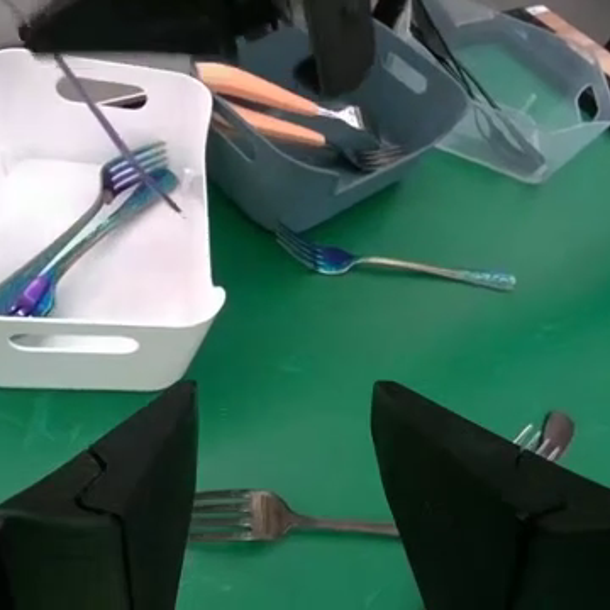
You point straight at the grey-blue bin at (288, 183) after moving 2.3 centimetres right and 1.1 centimetres up.
Right now, the white bin at (119, 338) is 16.1 centimetres from the gripper tips.
The lateral correction needed for the blue-handled fork at (326, 260) is to the right.
